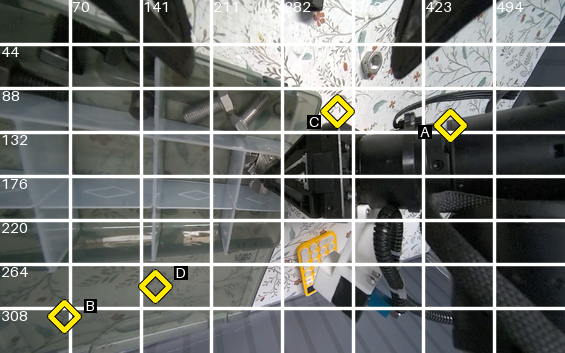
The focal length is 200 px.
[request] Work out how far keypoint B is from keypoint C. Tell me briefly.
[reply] That's roughly 43.7 centimeters.
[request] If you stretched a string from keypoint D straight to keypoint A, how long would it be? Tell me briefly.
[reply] Straight line: 38.1 centimeters.
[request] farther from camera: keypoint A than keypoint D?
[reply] No
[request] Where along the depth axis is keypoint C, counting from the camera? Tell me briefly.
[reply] Depth: 28.5 centimeters.
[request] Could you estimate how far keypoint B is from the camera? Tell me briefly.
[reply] I'd say 25.1 centimeters.
